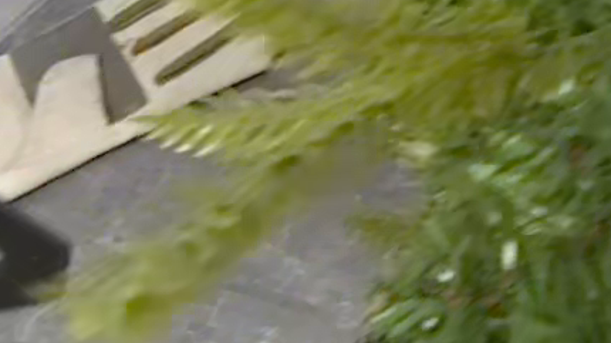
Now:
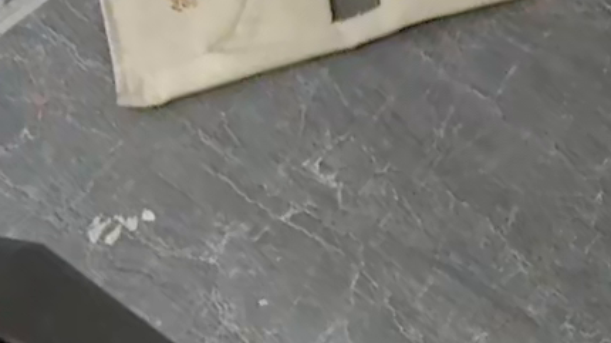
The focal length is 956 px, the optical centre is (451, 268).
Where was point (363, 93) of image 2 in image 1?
[142, 173]
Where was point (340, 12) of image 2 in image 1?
[114, 116]
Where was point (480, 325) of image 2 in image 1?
[269, 323]
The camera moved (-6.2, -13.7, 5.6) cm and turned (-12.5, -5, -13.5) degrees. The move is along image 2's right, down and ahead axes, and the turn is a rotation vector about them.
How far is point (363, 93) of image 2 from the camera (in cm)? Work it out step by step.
Same point in image 1: (142, 173)
Lens distortion: small, but non-square pixels can throw off triangulation
Depth ≈ 55.2 cm
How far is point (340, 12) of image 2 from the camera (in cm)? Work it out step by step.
Same point in image 1: (114, 116)
Lens distortion: small, but non-square pixels can throw off triangulation
Depth ≈ 56.8 cm
